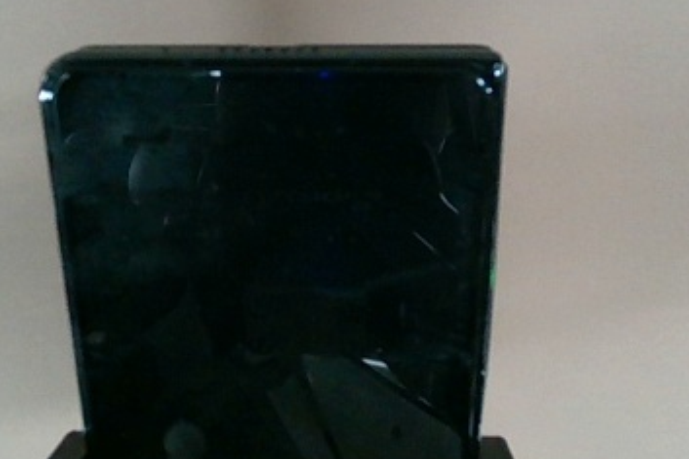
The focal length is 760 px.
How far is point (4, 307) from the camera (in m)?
0.294
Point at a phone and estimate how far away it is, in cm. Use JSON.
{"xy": [278, 211], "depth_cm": 11.9}
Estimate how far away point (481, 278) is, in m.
0.123
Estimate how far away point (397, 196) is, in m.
0.117
